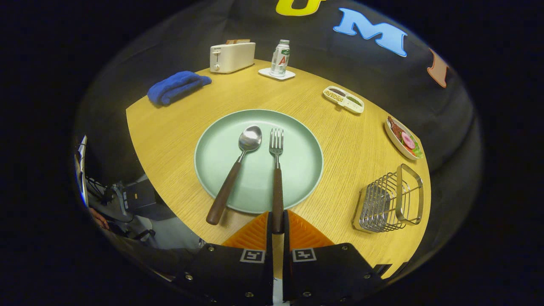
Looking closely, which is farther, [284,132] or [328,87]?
[328,87]

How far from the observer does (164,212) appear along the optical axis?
57.5cm

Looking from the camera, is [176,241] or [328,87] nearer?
[328,87]

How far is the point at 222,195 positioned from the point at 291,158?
0.14m

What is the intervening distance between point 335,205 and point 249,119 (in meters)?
0.24

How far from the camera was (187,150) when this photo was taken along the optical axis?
0.22 metres

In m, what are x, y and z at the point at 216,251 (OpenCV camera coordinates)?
(-0.037, 0.067, 0.062)

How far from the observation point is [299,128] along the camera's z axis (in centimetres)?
26.3

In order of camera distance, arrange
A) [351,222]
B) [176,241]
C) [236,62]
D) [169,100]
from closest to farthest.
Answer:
[351,222] → [169,100] → [236,62] → [176,241]

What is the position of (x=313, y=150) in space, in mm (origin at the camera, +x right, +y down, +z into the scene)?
(66, -16, 237)

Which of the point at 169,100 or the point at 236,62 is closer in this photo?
the point at 169,100

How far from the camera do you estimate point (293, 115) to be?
1.071ft

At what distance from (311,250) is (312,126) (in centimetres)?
29.3

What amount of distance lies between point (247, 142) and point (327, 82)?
1.950 ft

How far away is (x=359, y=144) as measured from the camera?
0.30m

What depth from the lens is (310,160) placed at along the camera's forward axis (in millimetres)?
234

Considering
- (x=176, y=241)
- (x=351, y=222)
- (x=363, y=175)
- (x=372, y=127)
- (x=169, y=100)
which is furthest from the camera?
(x=176, y=241)

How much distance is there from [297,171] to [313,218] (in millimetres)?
91

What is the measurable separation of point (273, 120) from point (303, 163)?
12.1cm

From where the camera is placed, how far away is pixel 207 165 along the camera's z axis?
20.5 centimetres

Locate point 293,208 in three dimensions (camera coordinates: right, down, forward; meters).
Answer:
(0.026, 0.083, 0.192)

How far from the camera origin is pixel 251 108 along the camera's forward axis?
0.32m

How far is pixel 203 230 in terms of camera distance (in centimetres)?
14.9
